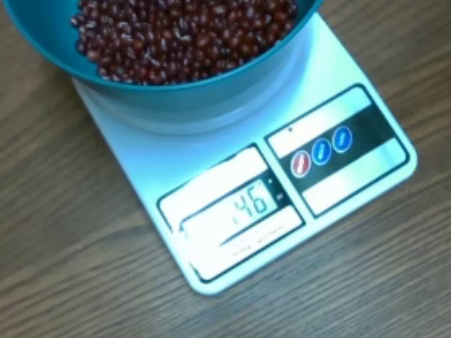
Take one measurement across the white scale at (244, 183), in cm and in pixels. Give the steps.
Physical span ~ 15.2 cm
Opposite edges: (138, 192), (357, 65)
Span in pixels = sqrt((357 - 138)**2 + (192 - 65)**2) = 253 px
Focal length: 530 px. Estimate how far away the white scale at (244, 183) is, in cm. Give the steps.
Depth = focal length * physical span / span in pixels = 530 * 15.2 / 253 = 31.8 cm
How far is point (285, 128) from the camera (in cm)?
31.0
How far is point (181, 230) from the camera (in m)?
0.302
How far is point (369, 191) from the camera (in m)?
0.304
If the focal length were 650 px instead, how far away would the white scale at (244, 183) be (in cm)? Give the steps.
Depth = focal length * physical span / span in pixels = 650 * 15.2 / 253 = 39.1 cm
